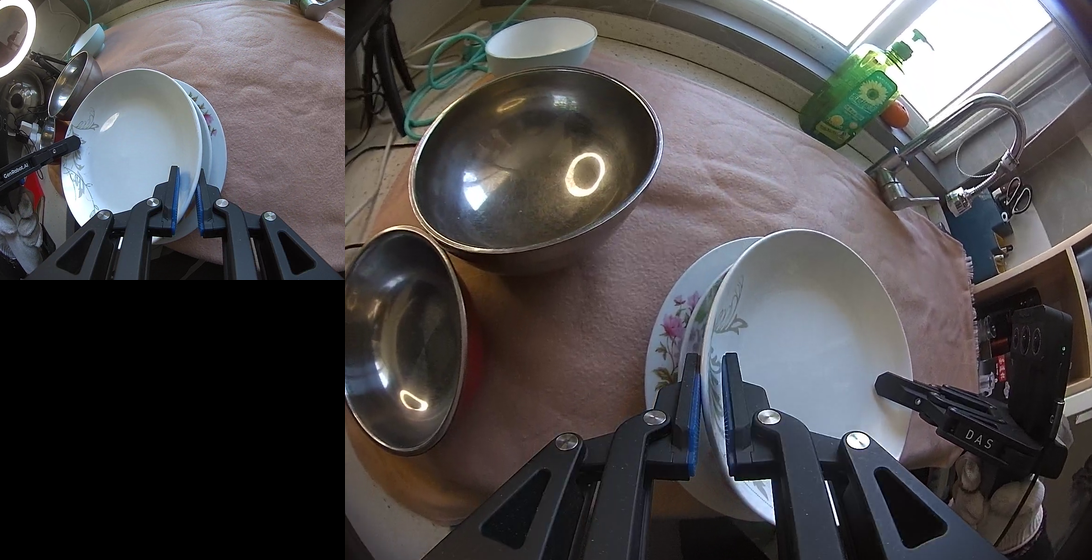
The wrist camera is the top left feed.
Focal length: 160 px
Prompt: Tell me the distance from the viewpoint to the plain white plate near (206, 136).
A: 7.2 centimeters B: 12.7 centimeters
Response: B

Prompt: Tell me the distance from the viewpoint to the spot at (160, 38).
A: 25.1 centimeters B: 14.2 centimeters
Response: A

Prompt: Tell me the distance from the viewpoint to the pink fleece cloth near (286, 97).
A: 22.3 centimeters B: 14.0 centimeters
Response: B

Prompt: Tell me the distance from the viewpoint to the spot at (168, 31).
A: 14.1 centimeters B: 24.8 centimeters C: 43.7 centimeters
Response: B

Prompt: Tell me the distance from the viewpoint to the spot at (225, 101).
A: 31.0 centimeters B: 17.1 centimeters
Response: B

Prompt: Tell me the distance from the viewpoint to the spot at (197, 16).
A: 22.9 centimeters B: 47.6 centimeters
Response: A

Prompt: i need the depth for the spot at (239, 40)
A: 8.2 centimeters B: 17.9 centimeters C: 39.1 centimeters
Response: B

